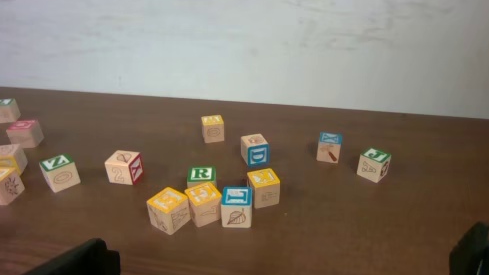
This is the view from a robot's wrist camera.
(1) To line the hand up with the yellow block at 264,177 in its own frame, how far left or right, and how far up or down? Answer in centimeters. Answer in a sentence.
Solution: The sideways and vertical offset from the gripper's axis to the yellow block at 264,177 is 0.7 cm to the left and 12.1 cm down.
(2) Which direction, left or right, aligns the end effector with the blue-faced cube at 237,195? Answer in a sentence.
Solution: For alignment with the blue-faced cube at 237,195, the direction of travel is left.
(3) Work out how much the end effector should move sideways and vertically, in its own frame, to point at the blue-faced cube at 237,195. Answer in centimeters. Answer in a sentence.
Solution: To line the gripper up with the blue-faced cube at 237,195 in its own frame, it should move 3.5 cm to the left and 12.3 cm down.
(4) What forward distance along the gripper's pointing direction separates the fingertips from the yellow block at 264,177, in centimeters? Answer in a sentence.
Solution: Counting only the direction the gripper points, the yellow block at 264,177 is ahead of the jaw tips by 24.7 cm.
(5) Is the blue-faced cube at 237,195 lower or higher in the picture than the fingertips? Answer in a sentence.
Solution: The blue-faced cube at 237,195 is higher in the picture.
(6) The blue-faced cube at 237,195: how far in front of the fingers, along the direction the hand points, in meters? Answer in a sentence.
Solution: The approach-axis offset between the TCP and the blue-faced cube at 237,195 is 0.213 m.
